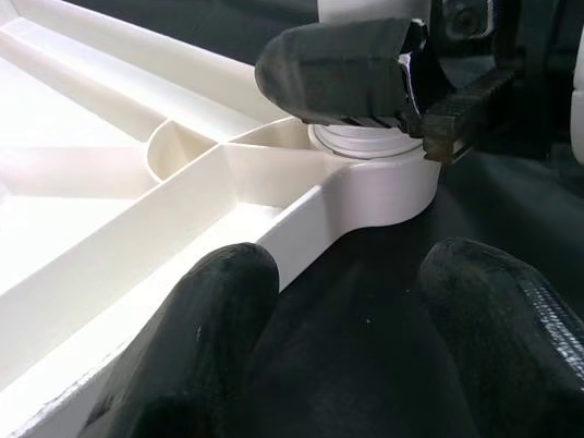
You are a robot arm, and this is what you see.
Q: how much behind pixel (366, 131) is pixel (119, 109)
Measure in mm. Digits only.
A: 79
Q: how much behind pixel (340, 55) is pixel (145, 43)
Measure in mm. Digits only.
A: 147
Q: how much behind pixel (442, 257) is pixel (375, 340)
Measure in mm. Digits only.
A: 52
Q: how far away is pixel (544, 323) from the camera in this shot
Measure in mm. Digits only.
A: 61
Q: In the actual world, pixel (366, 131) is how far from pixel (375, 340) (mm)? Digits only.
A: 67
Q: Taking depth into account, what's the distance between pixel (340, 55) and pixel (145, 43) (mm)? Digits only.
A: 184
